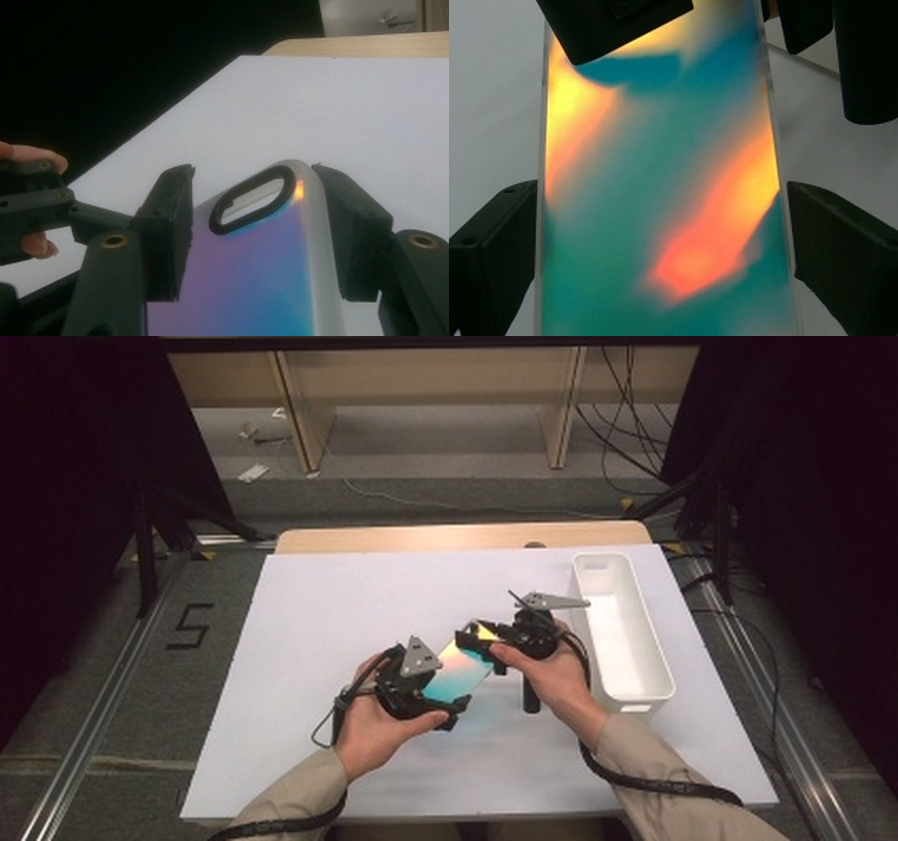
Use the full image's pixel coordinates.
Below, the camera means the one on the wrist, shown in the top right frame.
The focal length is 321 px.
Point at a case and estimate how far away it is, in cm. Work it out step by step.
Pixel: (663, 221)
Endpoints: (543, 177), (778, 177)
Size in the image = 778 − 543 = 235 px
Real size ≈ 6.4 cm
Depth = focal length × real size / size in the image = 321 × 6.4 / 235 = 8.7 cm
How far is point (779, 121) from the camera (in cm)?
22.9
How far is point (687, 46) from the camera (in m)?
0.095
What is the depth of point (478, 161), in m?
0.215
